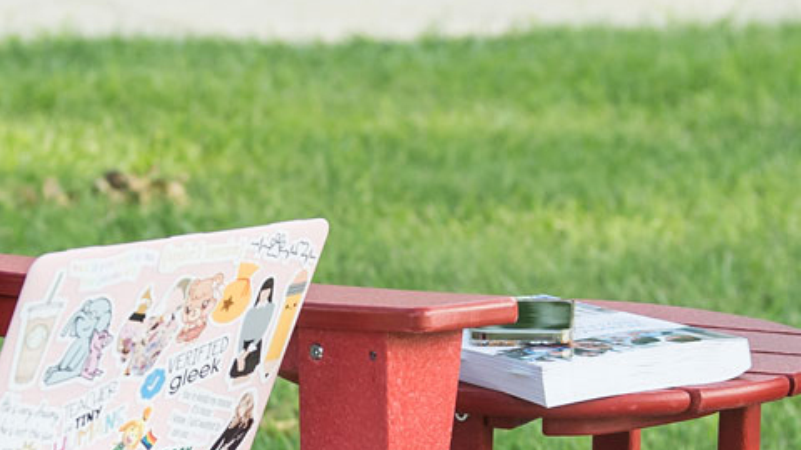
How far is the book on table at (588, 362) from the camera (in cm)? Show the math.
Opposite edges: (462, 382), (746, 340)
Actual span ~ 33.2 cm
Apparent span = sqrt((746 - 462)**2 + (382 - 340)**2) = 287 px
Focal length ~ 4610 px
Depth = focal length * actual span / apparent span = 4610 * 33.2 / 287 = 533.3 cm
